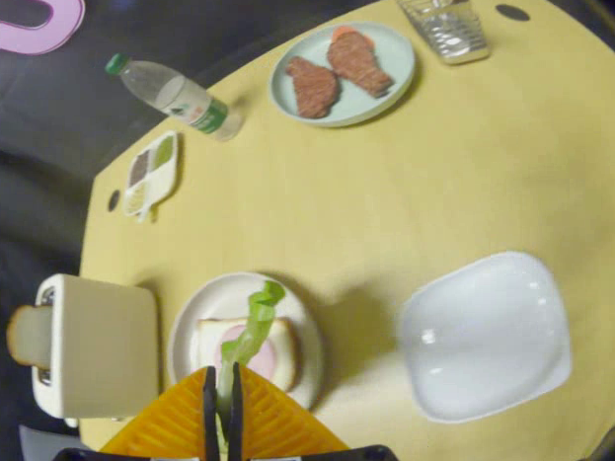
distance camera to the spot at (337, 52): 38.8 cm
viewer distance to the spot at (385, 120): 35.4 cm
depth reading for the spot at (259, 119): 46.7 cm
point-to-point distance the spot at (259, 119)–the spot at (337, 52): 17.0 cm
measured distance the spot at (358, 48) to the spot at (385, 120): 13.5 cm
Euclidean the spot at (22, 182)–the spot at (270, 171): 76.7 cm
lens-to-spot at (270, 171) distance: 41.4 cm
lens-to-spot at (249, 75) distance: 52.9 cm
